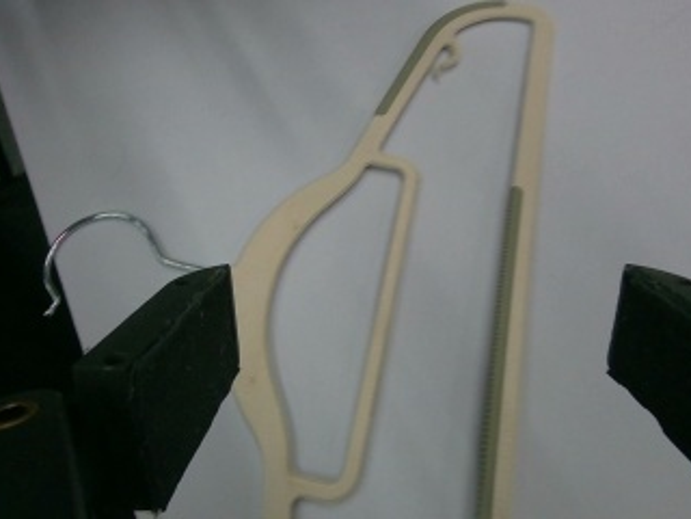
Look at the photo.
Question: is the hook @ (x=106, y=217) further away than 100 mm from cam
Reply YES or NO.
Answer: YES.

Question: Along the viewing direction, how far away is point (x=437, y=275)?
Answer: 209 mm from the camera.

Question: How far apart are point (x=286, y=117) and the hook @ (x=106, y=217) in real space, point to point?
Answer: About 98 mm, straight-line.

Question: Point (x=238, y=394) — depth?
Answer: Around 188 mm.

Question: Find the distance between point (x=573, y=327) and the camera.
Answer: It's 200 mm away.

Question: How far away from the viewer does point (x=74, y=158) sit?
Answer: It's 236 mm away.

